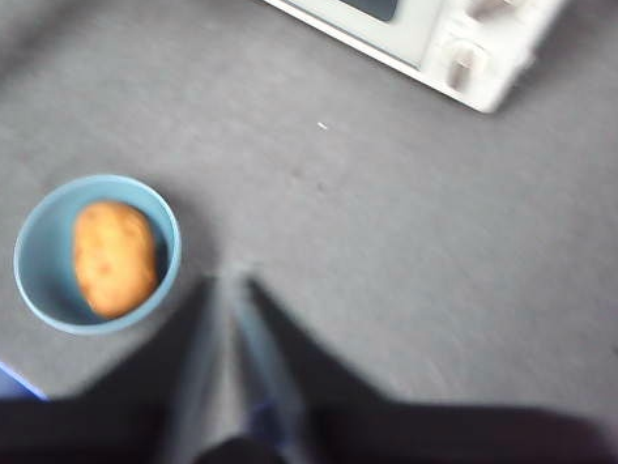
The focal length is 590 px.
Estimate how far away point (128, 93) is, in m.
0.560
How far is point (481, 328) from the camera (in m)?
0.444
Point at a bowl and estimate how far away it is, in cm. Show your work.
Position in the image: (43, 268)
Endpoints: (97, 175), (97, 333)
Apparent size = 333 - 175 = 158 px
Actual size: about 12.4 cm
Depth = focal length * actual size / apparent size = 590 * 12.4 / 158 = 46.3 cm
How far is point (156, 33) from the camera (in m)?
0.590
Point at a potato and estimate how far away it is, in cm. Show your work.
Position in the image: (113, 252)
Endpoints: (109, 202), (117, 315)
Apparent size = sqrt((117 - 109)^2 + (315 - 202)^2) = 113 px
Actual size: about 8.7 cm
Depth = focal length * actual size / apparent size = 590 * 8.7 / 113 = 45.4 cm
